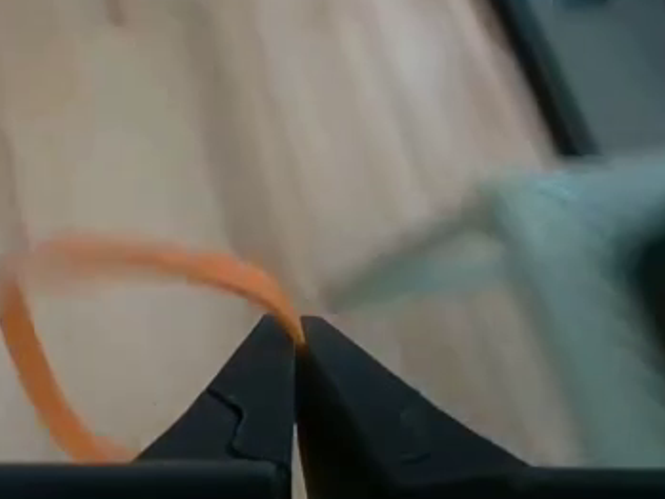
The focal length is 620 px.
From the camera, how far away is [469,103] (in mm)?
470

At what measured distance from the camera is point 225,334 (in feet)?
1.070

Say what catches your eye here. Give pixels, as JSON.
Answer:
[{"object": "orange rubber band", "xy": [48, 353]}]

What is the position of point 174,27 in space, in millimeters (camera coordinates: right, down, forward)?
(-102, -143, 381)

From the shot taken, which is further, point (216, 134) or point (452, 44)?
point (452, 44)

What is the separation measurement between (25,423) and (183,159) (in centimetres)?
16.7

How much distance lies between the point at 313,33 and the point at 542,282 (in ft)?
0.902

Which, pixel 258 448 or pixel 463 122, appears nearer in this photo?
pixel 258 448

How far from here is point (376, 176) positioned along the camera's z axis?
1.340 ft

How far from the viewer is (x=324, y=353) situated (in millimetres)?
88

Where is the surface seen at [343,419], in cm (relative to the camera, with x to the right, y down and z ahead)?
(0.1, 1.9, 7.1)

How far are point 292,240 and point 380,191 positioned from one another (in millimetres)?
75

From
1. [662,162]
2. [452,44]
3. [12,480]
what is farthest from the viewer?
[452,44]

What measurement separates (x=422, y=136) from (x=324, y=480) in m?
0.377

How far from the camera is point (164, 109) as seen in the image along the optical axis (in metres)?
0.357

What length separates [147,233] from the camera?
12.84 inches

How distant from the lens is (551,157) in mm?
486

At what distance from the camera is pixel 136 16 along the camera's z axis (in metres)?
0.371
